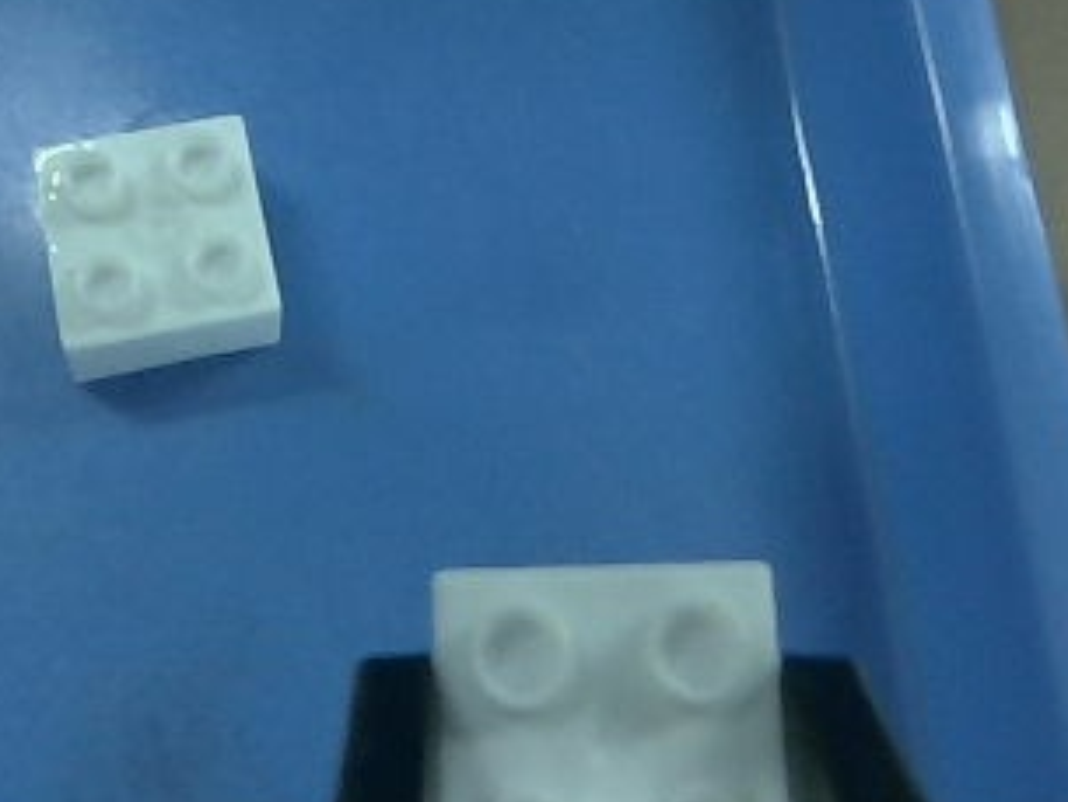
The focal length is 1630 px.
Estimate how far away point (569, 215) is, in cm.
27.0
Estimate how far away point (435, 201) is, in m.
0.268
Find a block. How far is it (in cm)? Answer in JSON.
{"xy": [155, 239], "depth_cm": 23.8}
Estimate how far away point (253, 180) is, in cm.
24.3
